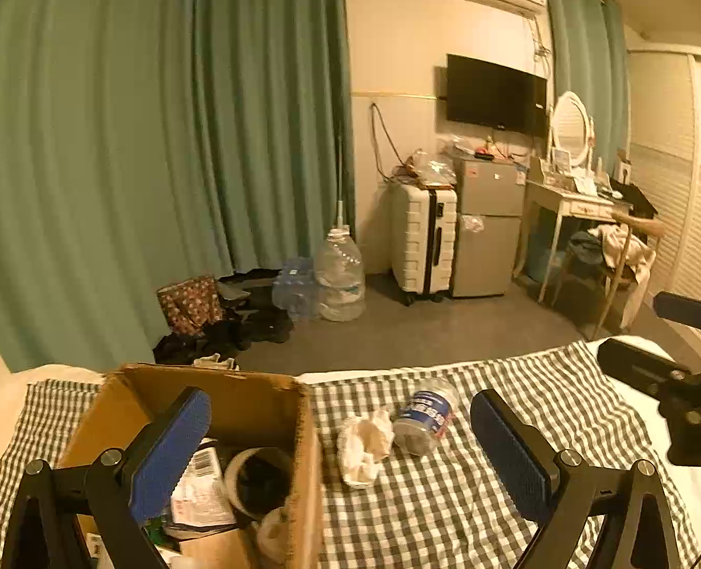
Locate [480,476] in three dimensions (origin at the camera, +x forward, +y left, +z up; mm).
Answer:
(299, -156, -223)

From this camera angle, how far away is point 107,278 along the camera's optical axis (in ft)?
2.765

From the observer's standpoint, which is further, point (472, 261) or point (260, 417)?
point (472, 261)

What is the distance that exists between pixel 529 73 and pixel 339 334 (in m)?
1.966

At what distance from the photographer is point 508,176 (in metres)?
1.437

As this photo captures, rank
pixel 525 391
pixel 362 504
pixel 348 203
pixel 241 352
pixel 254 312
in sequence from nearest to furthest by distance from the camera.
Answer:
pixel 362 504 → pixel 525 391 → pixel 241 352 → pixel 254 312 → pixel 348 203

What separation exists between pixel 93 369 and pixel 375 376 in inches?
35.31

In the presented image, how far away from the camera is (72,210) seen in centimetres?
66.0

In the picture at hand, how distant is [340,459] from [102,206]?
1.113 metres

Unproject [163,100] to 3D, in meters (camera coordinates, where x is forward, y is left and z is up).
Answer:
(1.166, 0.905, 0.926)

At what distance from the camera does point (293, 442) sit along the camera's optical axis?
307mm

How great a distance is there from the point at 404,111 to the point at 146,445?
1906 mm

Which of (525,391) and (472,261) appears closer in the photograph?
(525,391)

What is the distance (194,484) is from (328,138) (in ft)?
5.878

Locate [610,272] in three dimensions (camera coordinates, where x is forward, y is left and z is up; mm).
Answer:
(1176, -1290, 79)

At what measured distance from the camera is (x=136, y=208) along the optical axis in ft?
3.582

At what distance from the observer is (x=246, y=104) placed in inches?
61.41

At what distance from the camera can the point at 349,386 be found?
16.27 inches

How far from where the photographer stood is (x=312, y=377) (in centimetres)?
44.2

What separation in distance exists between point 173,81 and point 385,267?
1712 millimetres

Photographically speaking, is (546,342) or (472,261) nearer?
(546,342)

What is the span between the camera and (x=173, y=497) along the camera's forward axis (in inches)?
8.65

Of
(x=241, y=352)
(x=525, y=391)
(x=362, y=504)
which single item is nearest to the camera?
(x=362, y=504)
